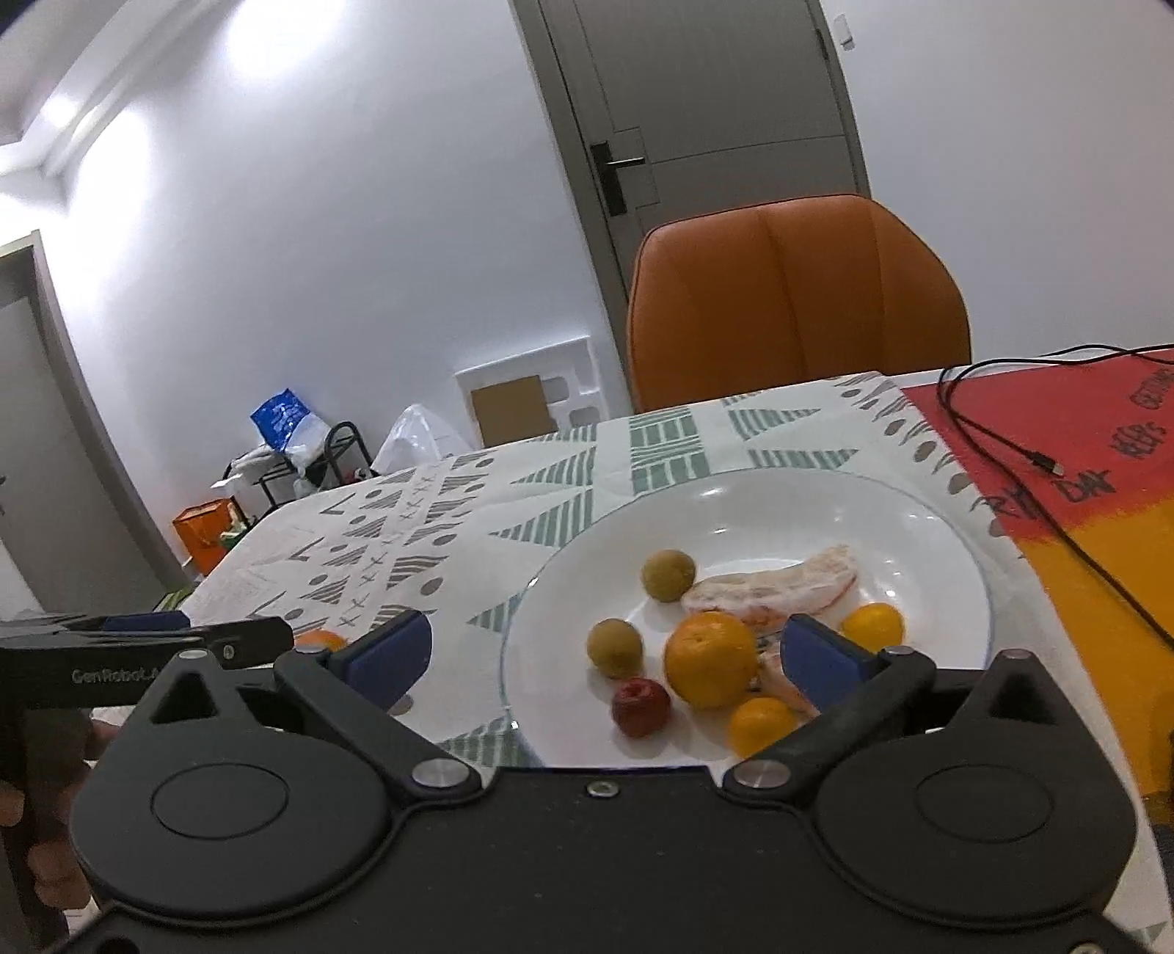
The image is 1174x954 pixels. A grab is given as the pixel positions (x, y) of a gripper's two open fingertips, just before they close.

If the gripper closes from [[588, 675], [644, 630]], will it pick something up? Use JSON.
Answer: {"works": true}

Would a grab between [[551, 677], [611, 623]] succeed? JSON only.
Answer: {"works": false, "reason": "slips"}

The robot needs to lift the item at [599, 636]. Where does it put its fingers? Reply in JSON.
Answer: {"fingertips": [[589, 683], [642, 623]]}

